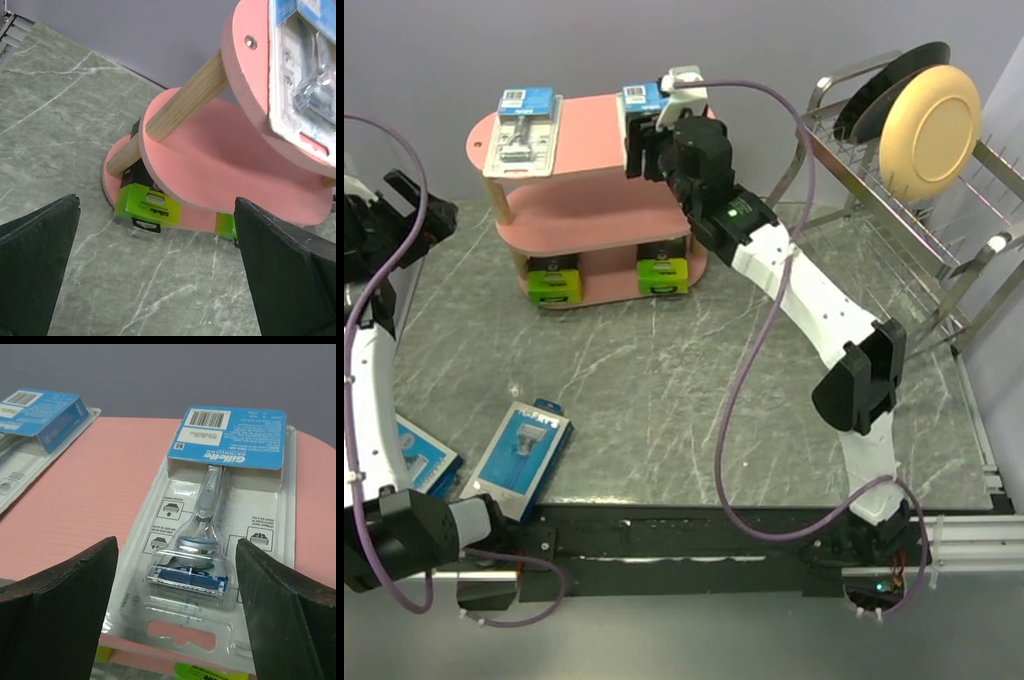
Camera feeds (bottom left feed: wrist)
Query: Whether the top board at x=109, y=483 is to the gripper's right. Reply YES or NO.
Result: NO
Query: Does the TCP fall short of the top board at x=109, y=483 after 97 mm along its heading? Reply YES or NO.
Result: NO
